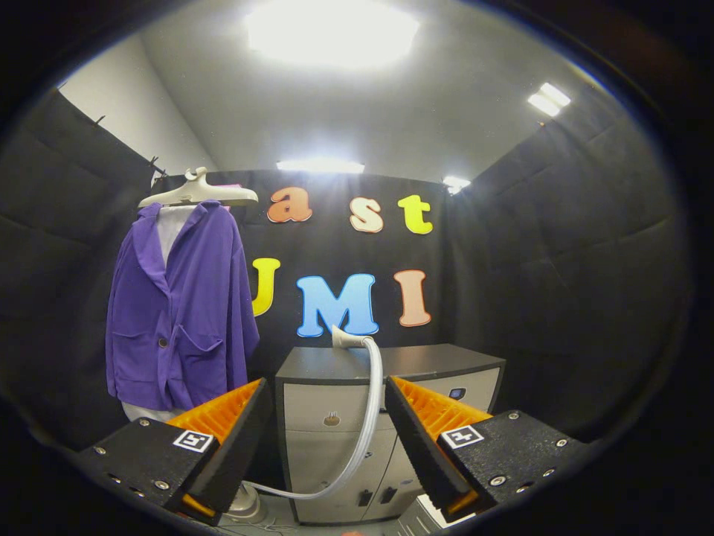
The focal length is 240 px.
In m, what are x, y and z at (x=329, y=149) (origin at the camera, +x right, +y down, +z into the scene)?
(-0.296, -1.689, 2.680)

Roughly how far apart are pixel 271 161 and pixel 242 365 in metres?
3.191

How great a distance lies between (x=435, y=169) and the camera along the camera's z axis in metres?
3.036

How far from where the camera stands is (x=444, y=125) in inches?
83.89

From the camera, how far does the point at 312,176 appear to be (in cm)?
125.8

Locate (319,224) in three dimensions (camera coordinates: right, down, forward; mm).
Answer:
(-178, -244, 1158)

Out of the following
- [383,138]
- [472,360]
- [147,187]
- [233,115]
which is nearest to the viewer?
[472,360]

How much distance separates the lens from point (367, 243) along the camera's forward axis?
3.846 ft

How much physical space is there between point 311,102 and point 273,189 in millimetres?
1571

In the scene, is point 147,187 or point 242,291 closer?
point 242,291

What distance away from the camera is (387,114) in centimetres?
205.0

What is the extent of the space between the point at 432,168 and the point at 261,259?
115.68 inches

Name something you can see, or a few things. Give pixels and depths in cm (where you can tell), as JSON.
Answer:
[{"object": "grey cabinet", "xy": [392, 362], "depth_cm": 55.1}, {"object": "purple jacket", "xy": [180, 313], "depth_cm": 39.4}, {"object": "pale hanger", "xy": [198, 193]}, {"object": "floor", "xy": [278, 517]}]

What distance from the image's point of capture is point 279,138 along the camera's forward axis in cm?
240.0

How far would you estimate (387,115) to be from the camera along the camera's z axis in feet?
6.816

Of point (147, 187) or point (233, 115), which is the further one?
point (233, 115)

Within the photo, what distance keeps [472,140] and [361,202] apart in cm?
221.1

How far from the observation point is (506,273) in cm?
86.4
